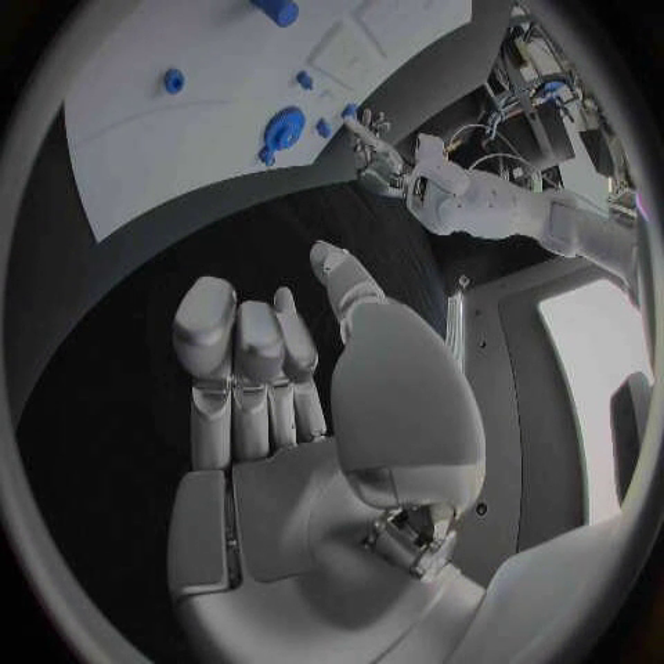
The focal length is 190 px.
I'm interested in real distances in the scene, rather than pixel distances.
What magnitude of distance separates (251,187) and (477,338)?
249.2cm

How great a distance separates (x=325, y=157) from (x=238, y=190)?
0.736 feet

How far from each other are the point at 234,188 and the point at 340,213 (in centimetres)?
93.5

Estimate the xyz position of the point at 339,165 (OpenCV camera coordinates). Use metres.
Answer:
(0.037, -0.385, 0.461)

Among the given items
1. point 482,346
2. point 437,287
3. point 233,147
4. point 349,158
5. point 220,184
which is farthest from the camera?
point 437,287

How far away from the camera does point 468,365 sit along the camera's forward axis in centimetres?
175.8

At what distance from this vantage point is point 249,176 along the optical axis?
251 mm

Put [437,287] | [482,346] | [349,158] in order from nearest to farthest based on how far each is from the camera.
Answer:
1. [349,158]
2. [482,346]
3. [437,287]

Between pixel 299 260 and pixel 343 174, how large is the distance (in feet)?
1.176

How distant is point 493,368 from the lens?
1463mm

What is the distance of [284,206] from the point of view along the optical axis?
769 mm

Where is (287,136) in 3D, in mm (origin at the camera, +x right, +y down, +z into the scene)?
(-52, -203, 190)

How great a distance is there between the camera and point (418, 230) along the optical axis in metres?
2.140

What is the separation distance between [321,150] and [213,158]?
0.237 m

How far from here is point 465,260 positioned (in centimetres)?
223.0

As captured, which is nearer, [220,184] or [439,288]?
[220,184]

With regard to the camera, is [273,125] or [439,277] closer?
[273,125]

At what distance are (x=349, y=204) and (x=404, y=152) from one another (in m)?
0.586

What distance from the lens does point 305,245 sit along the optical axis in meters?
0.840

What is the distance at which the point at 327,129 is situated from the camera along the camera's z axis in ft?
0.752

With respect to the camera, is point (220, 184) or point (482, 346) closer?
point (220, 184)

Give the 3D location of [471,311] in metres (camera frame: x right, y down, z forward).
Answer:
(1.983, -0.210, 2.119)

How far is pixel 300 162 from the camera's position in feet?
1.029
